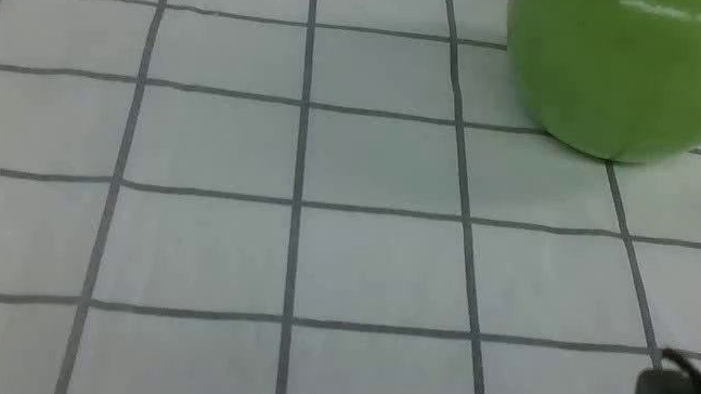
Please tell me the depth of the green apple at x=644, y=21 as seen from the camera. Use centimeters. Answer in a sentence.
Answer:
Measured from the camera, the green apple at x=644, y=21 is 25.9 cm away.
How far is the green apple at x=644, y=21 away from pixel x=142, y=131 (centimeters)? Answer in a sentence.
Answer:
A straight line from the green apple at x=644, y=21 to pixel x=142, y=131 would be 14.3 cm long.
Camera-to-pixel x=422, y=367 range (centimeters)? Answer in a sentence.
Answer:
The estimated depth of pixel x=422, y=367 from the camera is 24.2 cm.
